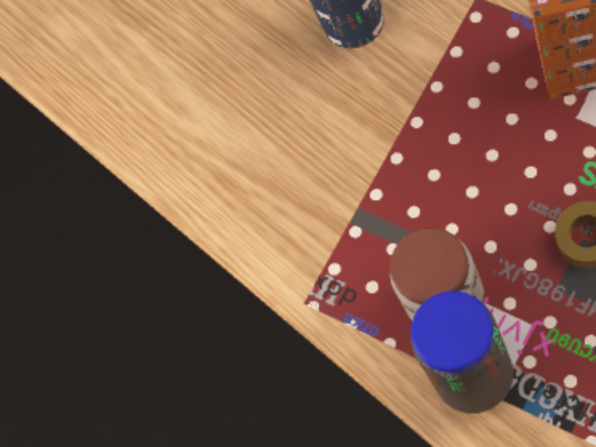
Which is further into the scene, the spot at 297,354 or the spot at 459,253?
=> the spot at 297,354
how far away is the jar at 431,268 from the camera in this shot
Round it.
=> about 133cm
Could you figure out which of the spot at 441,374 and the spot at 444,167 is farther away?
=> the spot at 444,167
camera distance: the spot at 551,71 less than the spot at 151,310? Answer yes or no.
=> yes
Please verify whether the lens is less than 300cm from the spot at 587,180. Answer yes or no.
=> yes
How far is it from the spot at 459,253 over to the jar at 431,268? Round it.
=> about 3cm
